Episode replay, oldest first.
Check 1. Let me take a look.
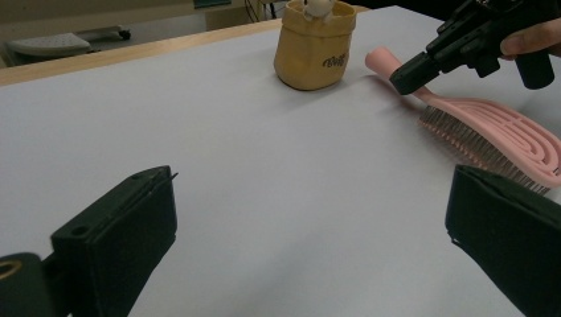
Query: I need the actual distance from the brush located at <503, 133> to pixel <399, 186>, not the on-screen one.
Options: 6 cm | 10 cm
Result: 10 cm
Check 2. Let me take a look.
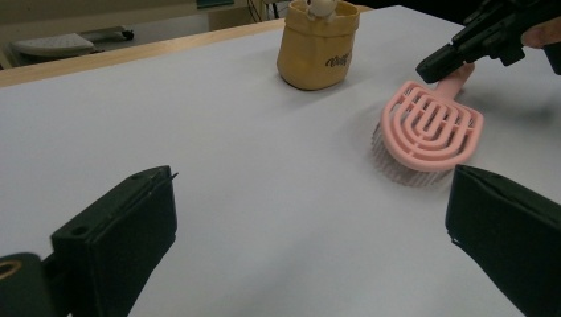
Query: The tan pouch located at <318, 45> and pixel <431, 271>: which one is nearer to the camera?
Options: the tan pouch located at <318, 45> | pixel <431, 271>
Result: pixel <431, 271>
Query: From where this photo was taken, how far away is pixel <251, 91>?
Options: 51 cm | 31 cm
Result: 31 cm
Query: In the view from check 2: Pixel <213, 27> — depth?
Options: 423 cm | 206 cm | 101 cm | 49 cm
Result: 206 cm
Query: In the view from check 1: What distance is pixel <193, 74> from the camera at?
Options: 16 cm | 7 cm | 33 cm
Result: 33 cm
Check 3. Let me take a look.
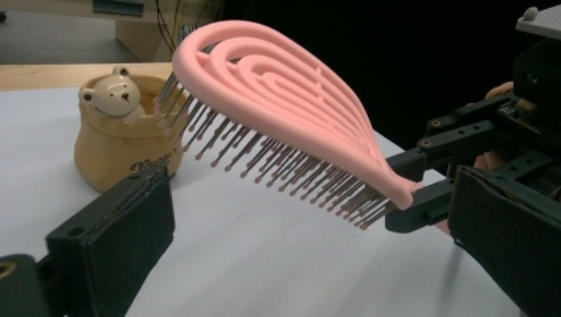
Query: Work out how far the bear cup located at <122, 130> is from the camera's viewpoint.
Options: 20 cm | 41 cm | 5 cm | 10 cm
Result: 20 cm
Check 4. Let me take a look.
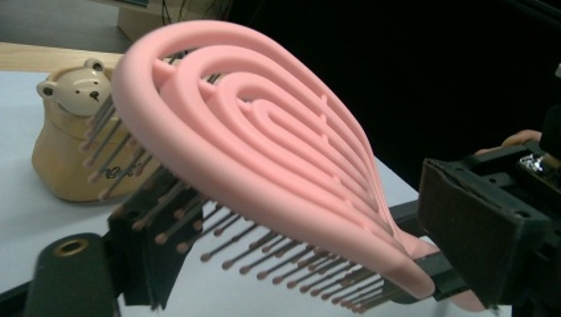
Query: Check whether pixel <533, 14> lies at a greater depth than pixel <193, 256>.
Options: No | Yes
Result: Yes
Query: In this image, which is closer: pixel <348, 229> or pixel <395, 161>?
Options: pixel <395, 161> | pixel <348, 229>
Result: pixel <348, 229>
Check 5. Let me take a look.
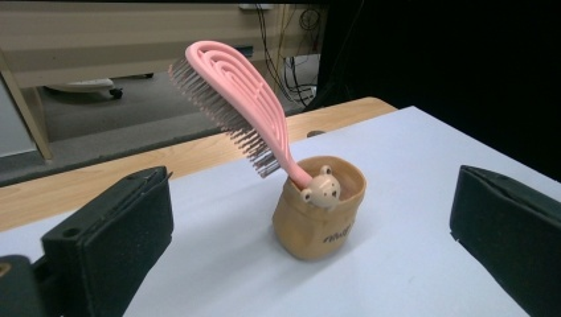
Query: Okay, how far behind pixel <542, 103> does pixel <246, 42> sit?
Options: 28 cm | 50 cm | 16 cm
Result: 50 cm
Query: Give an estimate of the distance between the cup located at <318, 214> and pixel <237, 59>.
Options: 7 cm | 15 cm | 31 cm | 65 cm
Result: 15 cm
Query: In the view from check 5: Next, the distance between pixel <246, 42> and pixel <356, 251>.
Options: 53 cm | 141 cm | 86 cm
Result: 141 cm
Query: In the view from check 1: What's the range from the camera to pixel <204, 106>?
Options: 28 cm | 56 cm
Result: 28 cm
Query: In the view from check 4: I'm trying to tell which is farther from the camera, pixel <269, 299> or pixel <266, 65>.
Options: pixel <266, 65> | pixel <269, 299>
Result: pixel <269, 299>
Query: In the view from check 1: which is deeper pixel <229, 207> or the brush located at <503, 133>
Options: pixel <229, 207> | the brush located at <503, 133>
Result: the brush located at <503, 133>
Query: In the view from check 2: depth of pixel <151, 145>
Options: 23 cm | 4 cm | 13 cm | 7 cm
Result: 23 cm
